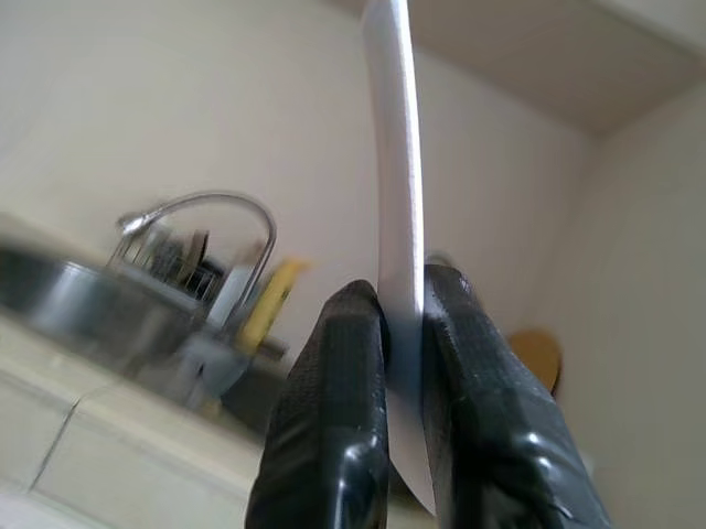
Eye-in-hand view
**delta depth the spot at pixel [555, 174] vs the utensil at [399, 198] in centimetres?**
Around 86.1cm deeper.

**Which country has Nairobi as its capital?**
Kenya

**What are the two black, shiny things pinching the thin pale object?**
Gripper fingers

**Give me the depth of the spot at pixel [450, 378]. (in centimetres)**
Approximately 6.1cm.

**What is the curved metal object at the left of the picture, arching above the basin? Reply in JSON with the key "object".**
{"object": "faucet"}

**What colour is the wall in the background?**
The wall is off-white.

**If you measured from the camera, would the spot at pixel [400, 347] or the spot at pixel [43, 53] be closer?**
The spot at pixel [400, 347], it seems.

